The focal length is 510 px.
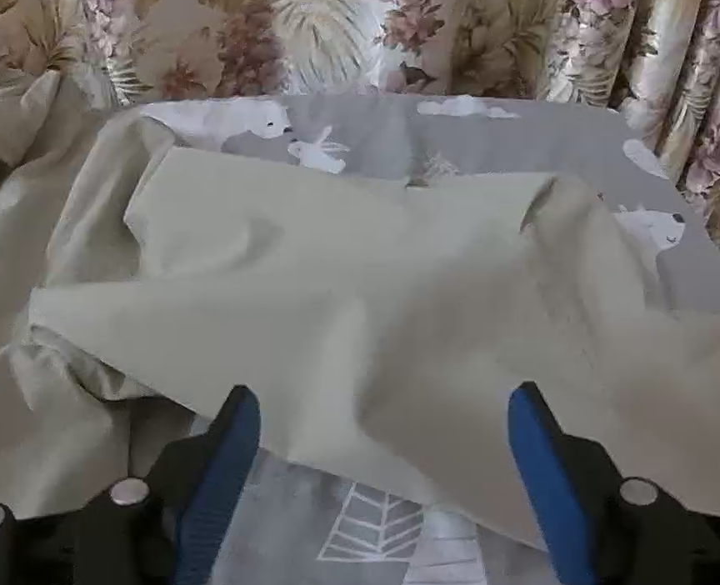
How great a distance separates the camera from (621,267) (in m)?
0.211

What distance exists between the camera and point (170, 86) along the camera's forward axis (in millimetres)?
441

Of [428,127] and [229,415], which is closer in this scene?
[229,415]

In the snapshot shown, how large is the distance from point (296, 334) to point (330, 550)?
0.079 m

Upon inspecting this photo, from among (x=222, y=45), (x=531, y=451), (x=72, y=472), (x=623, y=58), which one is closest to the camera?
(x=531, y=451)

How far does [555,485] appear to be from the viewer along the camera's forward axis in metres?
0.083

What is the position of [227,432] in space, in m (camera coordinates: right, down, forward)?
(-0.026, 0.028, 0.095)

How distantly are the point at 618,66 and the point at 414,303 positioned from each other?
1.226 feet

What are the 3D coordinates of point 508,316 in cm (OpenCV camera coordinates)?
(5.6, 0.9, 18.8)

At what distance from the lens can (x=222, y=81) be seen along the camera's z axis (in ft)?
1.570

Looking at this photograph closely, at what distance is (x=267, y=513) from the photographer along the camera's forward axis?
17.5 cm

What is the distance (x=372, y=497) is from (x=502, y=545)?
52mm

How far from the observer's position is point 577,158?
0.334 metres

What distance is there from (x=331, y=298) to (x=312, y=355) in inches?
0.83

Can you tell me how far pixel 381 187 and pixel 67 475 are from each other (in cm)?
17.0

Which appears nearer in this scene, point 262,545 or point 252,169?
point 262,545

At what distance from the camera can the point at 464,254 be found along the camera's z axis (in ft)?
0.611

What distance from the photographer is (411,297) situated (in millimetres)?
178

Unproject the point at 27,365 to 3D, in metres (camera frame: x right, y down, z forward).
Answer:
(-0.134, 0.031, 0.174)

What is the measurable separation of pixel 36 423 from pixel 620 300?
0.251 m

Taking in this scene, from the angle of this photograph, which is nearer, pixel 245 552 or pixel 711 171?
pixel 245 552

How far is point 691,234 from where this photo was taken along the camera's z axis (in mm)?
282

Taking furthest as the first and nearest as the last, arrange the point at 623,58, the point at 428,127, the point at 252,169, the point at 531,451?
the point at 623,58 > the point at 428,127 > the point at 252,169 > the point at 531,451
